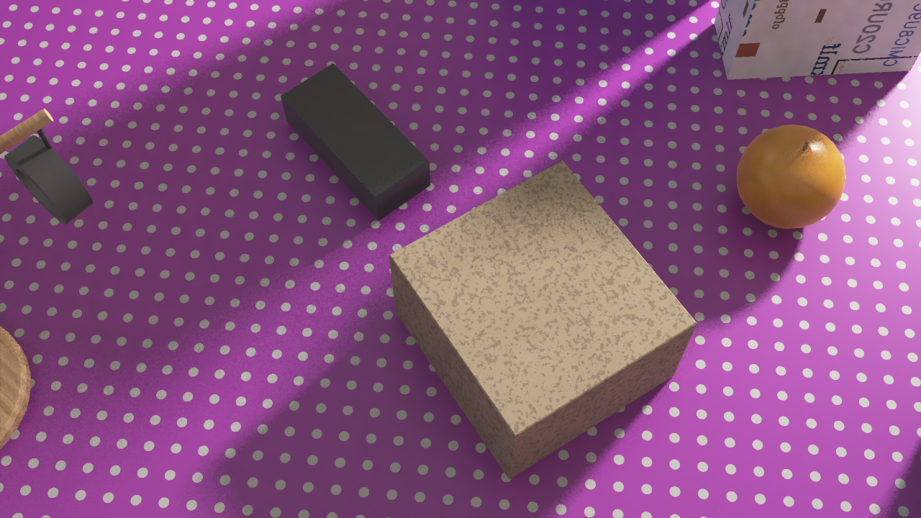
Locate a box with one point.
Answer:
(538,316)

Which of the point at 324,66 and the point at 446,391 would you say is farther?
the point at 324,66

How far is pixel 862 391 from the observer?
2.376 ft

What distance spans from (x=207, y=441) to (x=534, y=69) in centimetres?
38.7

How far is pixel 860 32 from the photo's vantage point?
2.658 feet

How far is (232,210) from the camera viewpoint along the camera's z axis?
0.79m

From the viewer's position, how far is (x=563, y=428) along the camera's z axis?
2.199 feet

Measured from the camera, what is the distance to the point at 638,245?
2.557ft

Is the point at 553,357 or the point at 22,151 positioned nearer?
the point at 22,151

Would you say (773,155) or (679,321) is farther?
(773,155)

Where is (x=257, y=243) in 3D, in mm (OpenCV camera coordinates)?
(-149, -11, 781)

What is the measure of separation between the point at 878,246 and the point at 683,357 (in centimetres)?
17.5

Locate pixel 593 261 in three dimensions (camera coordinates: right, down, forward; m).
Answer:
(0.085, 0.002, 0.676)

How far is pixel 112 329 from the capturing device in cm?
74.7

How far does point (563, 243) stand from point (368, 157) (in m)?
0.18

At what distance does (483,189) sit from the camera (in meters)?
0.80

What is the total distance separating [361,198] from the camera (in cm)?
79.0

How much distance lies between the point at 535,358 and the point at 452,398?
10.0 centimetres
